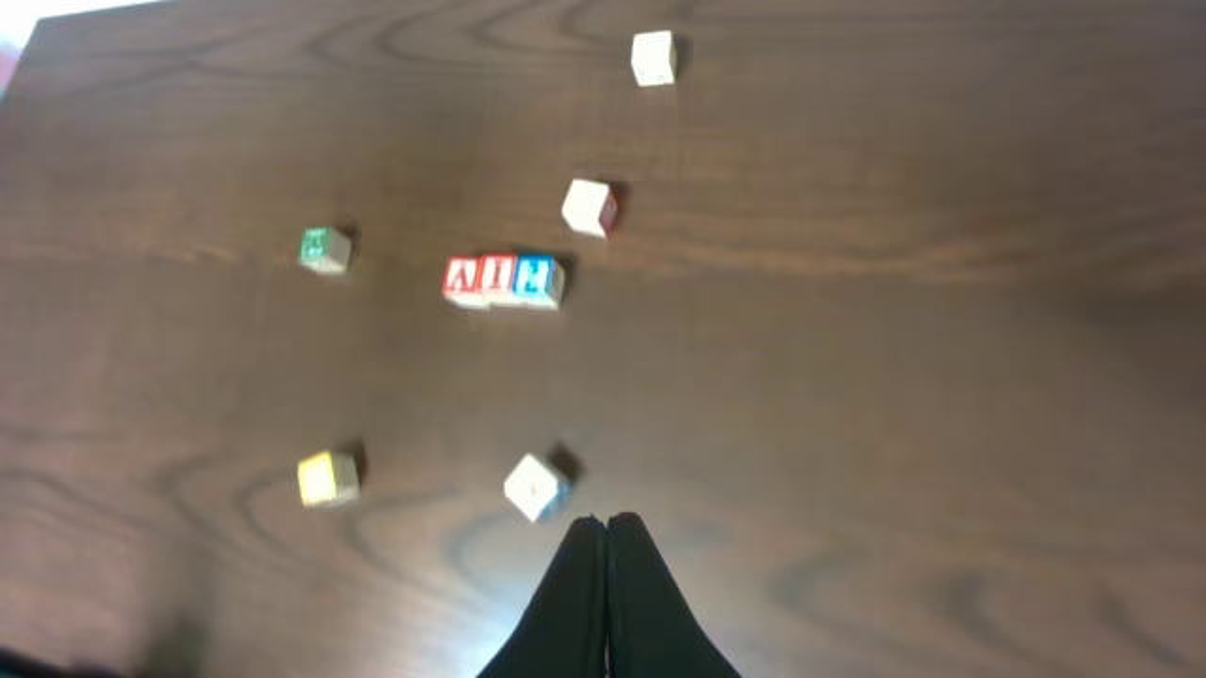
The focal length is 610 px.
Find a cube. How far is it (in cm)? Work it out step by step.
Position in the image: (325, 255)
Opposite edges: (303, 245), (348, 256)
Size in the image = √((348 − 303)² + (256 − 245)²) = 46 px
Real size ≈ 3.9 cm
Distance from the camera = focal length × real size / size in the image = 610 × 3.9 / 46 = 51.7 cm
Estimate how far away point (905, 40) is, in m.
0.464
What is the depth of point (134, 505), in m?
0.551
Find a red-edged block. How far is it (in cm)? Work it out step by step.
Position in the image: (462, 274)
Opposite edges: (465, 258), (465, 306)
Size in the image = 306 − 258 = 48 px
Real size ≈ 3.7 cm
Distance from the camera = focal length × real size / size in the image = 610 × 3.7 / 48 = 47.0 cm
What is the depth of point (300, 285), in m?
0.567
